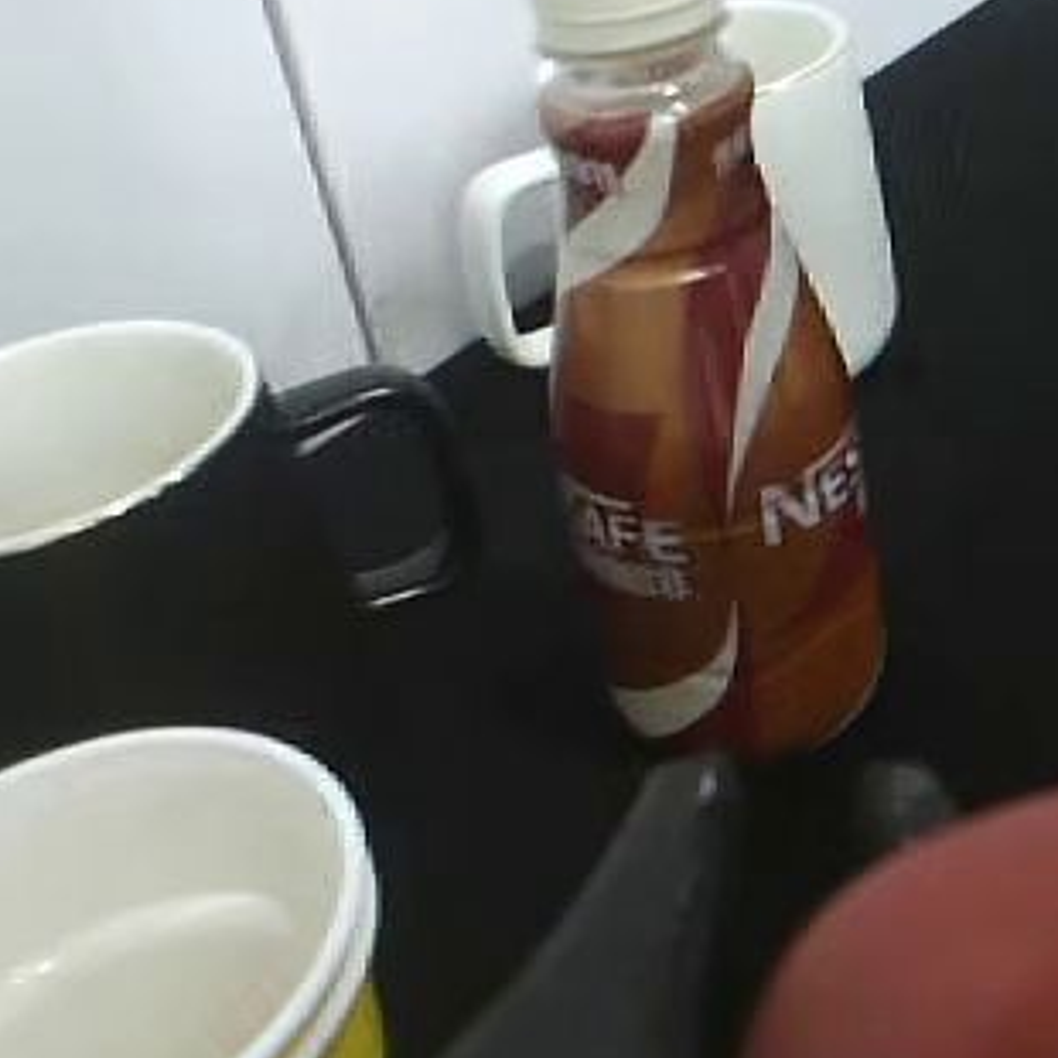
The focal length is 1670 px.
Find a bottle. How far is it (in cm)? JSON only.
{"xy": [704, 431], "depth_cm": 29.3}
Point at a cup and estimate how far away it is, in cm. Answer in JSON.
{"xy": [796, 46], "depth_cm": 46.0}
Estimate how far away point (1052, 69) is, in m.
0.622
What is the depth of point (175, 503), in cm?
29.0
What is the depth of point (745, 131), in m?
0.288
